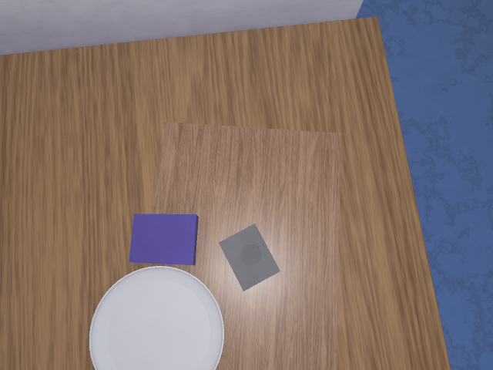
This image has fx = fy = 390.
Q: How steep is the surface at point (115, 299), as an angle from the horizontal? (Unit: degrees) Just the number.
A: 23
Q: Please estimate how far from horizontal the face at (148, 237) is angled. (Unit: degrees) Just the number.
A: 15
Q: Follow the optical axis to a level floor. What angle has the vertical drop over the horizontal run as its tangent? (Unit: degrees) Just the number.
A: 78
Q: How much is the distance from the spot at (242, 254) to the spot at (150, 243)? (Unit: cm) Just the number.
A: 15
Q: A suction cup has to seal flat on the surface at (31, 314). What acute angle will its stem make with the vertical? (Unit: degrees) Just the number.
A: 0
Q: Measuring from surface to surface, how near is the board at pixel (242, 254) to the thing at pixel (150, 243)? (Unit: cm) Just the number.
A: 4
